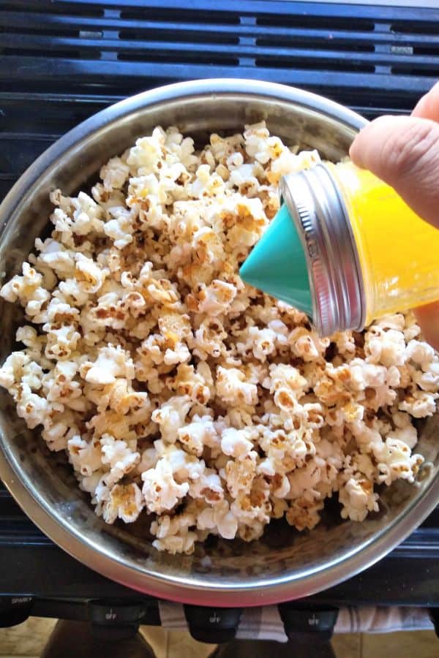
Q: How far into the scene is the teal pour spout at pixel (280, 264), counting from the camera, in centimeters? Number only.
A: 48.1
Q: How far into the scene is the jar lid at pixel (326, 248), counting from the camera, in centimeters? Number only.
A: 45.6
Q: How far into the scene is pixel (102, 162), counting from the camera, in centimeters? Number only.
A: 60.0
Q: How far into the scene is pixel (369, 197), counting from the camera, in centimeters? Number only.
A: 47.5
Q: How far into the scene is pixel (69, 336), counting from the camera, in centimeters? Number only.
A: 56.9
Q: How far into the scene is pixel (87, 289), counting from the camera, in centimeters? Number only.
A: 57.0
